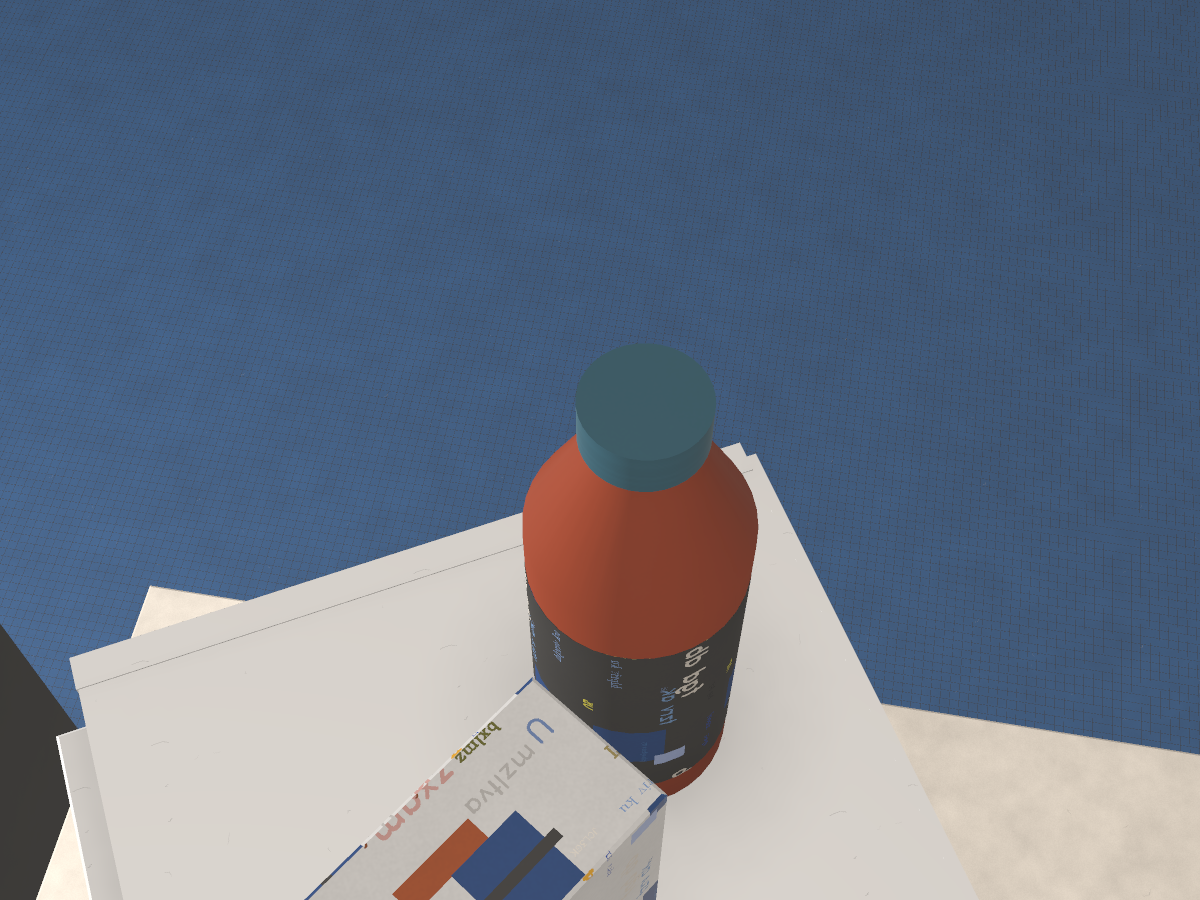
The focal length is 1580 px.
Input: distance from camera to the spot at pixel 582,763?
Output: Around 292 mm.
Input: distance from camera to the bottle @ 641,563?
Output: Around 356 mm.
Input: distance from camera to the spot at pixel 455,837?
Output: Around 285 mm.
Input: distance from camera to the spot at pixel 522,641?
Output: Around 496 mm.
